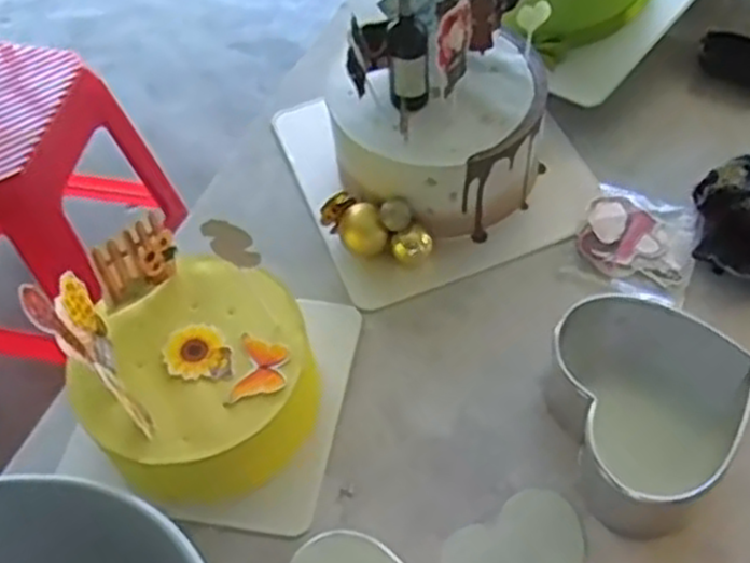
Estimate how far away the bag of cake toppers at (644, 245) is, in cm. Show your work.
Endpoints: (578, 228), (695, 261)
True span ≈ 11.1 cm
Span in pixels = √((695 - 578)² + (261 - 228)²) = 122 px
Focal length ≈ 850 px
Distance from the camera = focal length · true span / span in pixels = 850 · 11.1 / 122 = 77.3 cm
